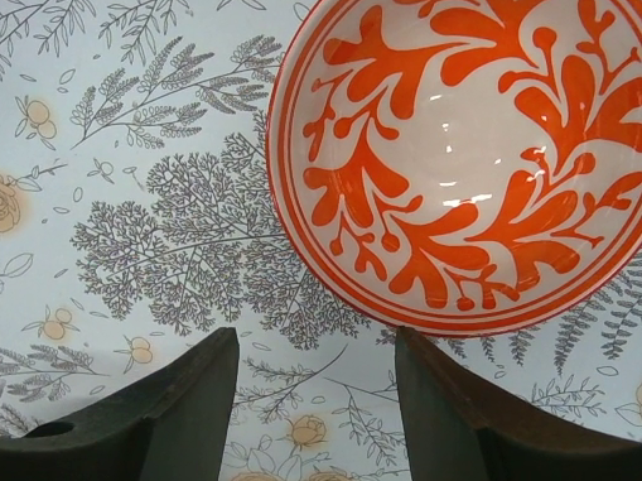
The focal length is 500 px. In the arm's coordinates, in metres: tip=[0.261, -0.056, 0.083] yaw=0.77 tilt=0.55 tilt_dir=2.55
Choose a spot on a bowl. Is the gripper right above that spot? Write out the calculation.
Bowl: at (479, 123)
Spot straight below the gripper: (339, 263)
Offset right in the picture ≈ 0.050 m
Offset up in the picture ≈ 0.060 m
Picture right, in the arm's axes = (cos(yaw), sin(yaw)) = (cos(0.77), sin(0.77)) = (0.718, 0.696)
Picture up, in the arm's axes = (-sin(yaw), cos(yaw)) = (-0.696, 0.718)
Move = offset right * picture right + offset up * picture up = 0.050 * (0.718, 0.696) + 0.060 * (-0.696, 0.718) = (-0.006, 0.078) m
Target = tip + move = (0.261, -0.056) + (-0.006, 0.078) = (0.255, 0.022) m
Distance to move = sqrt((-0.006)^2 + 0.078^2) = 0.078 m
Lined up (within 0.02 m)? 0.078 >= 0.02, so no
